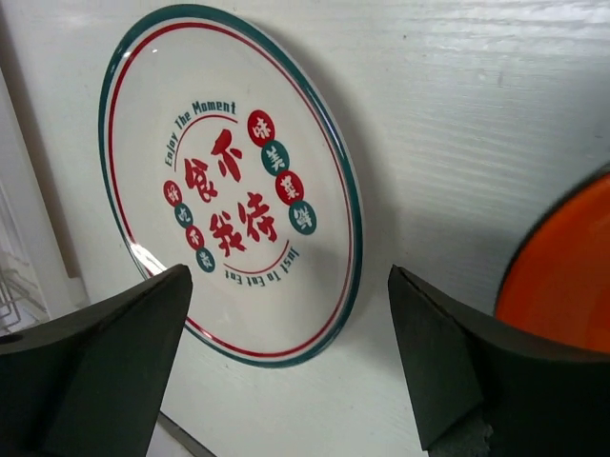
### the point at 223,349 further than 50cm from cam
Answer yes or no.
no

### Tell me the distance between the camera and the point at 445,206.
15.1cm

### quick q: the point at 96,188 under 10cm from the cam? Answer yes or no.
no

